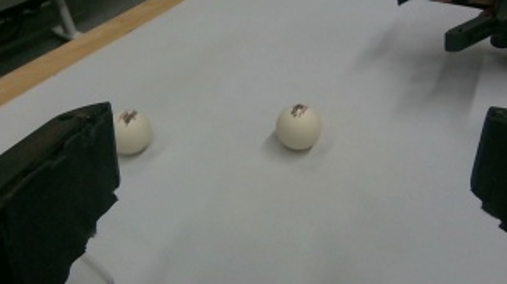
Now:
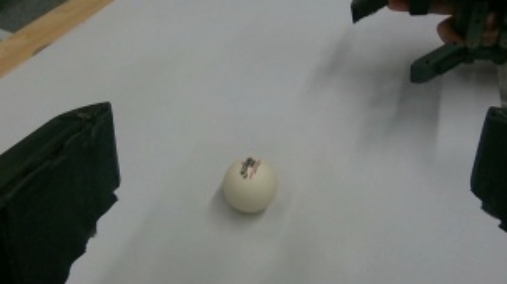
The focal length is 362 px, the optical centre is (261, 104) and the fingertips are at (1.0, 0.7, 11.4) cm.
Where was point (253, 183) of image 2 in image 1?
[301, 121]
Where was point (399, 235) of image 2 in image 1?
[426, 179]
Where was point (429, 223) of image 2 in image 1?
[455, 173]
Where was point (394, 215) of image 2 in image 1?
[423, 164]
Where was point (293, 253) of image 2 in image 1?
[331, 183]
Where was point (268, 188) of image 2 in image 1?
[313, 128]
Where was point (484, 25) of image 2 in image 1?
out of view
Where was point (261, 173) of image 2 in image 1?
[308, 116]
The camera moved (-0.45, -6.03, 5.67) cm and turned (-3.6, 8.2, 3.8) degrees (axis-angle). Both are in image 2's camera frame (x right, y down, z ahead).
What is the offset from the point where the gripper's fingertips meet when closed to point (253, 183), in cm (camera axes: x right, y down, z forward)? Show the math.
Match in image 1: (301, 121)
Lens distortion: small
With the camera's turn undone = (301, 121) rotated by (3.6, -8.2, -3.8) degrees = (249, 97)
Shift in y = 97 − 183 = -86 px
Pixels from centre = 97 − 104 = -7 px
Depth = (focal length × move down − pixels from centre × move ahead) ÷ shift = (362 × (-6.03) − (-7) × 5.67) ÷ (-86) = (-2182.86 − (-39.69)) ÷ (-86) = -2143.17 ÷ (-86) = 24.9 cm
Right of the camera = (x − centre x) × depth ÷ focal length = (253 − 261) × 24.9 ÷ 362 = -0.6 cm
Down from the camera = (y − centre y) × depth ÷ focal length = (183 − 104) × 24.9 ÷ 362 = 5.4 cm
Offset = (right, down, depth) − fingertips = (-0.6, 5.4, 24.9) − (1.0, 0.7, 11.4) = (-1.6, 4.7, 13.5) cm
Is that point where the fingertips would close? no
